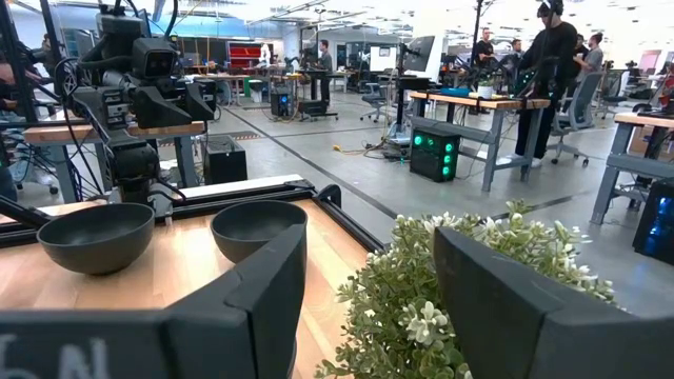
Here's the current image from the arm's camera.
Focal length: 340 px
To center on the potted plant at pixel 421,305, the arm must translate right.
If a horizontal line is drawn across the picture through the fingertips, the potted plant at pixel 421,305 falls below it.
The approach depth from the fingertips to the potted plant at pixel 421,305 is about 6.4 cm.
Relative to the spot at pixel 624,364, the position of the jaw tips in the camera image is higher.
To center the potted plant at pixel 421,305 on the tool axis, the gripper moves 3.9 cm to the right and 7.6 cm down.
